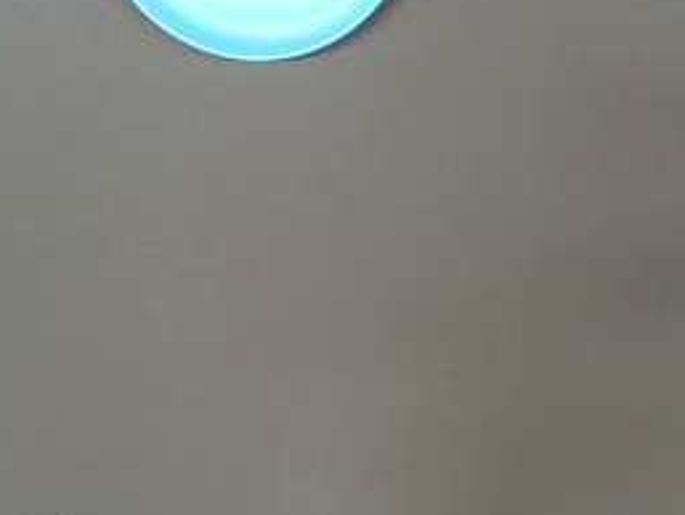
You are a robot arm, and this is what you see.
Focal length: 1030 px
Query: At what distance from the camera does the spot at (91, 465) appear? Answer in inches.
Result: 27.7
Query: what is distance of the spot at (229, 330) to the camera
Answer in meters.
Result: 0.663
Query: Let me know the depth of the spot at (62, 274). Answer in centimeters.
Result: 66.8
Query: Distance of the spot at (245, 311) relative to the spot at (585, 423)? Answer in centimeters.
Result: 22.6
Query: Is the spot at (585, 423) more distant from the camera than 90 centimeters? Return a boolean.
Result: False
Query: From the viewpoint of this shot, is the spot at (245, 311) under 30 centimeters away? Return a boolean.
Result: False
